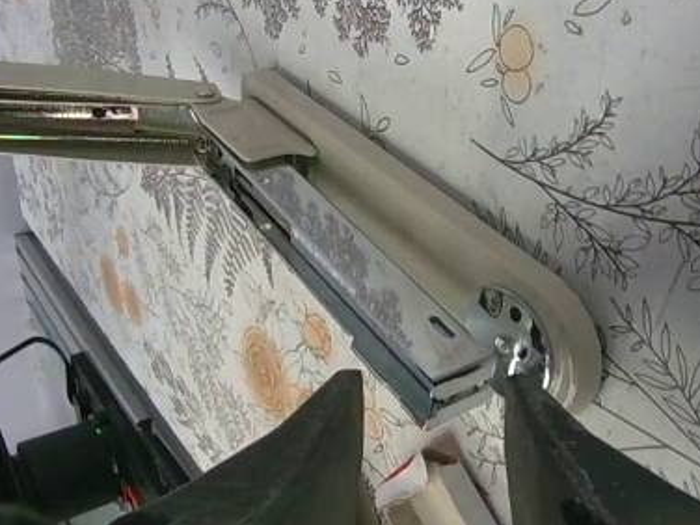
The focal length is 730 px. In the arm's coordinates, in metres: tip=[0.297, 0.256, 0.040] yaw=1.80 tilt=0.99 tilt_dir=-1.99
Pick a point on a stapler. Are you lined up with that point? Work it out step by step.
Stapler: at (449, 311)
Where the gripper would land if lowered vertically: (433, 387)
Gap right in the image ≈ -0.017 m (measured parallel to the ground, though from here the point appears right of the landing spot)
Gap up in the image ≈ 0.007 m
Image right, in the arm's axes = (cos(yaw), sin(yaw)) = (cos(1.80), sin(1.80)) = (-0.227, 0.974)
Image up, in the arm's axes = (-sin(yaw), cos(yaw)) = (-0.974, -0.227)
Move = gap right × image right + gap up × image up = -0.017 × (-0.227, 0.974) + 0.007 × (-0.974, -0.227) = (-0.003, -0.018) m
Target = tip + move = (0.297, 0.256) + (-0.003, -0.018) = (0.294, 0.238) m
Distance to move = √((-0.003)² + (-0.018)²) = 0.018 m
Lined up (within 0.02 m)? 0.018 < 0.02, so yes
